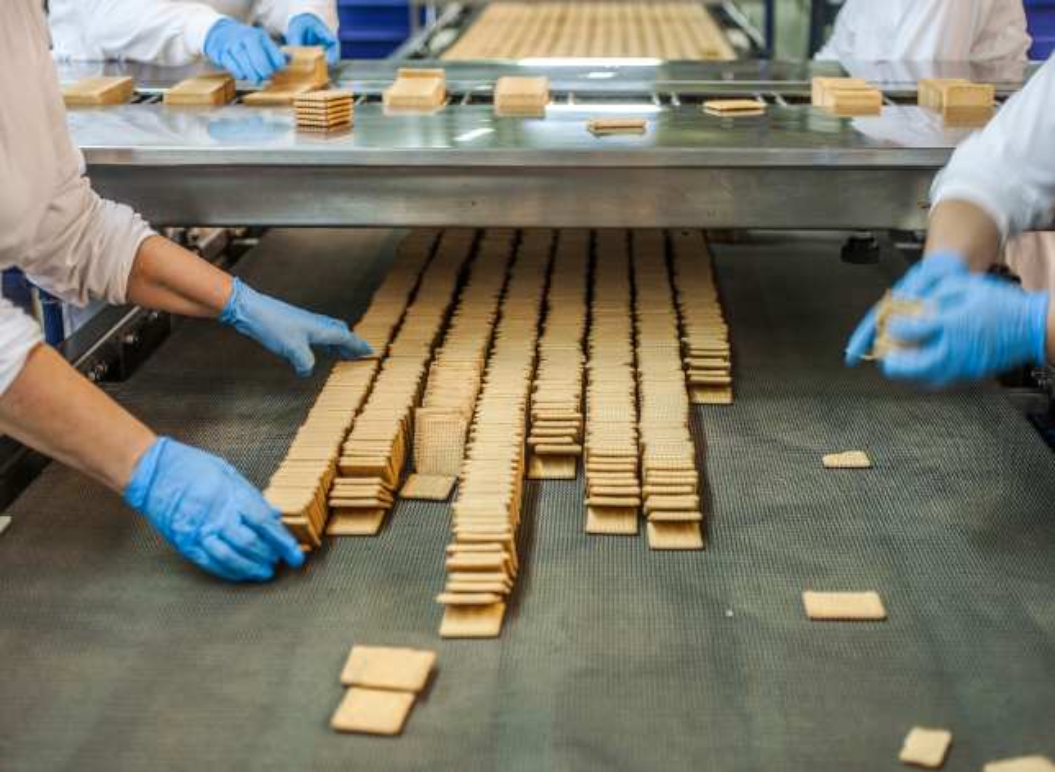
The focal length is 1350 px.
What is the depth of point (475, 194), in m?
1.329
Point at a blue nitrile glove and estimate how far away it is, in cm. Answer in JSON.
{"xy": [210, 512], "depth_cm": 109.4}
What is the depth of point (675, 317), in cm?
149.7
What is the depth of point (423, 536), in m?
1.163
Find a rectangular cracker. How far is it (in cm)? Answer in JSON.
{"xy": [387, 667], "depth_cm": 100.9}
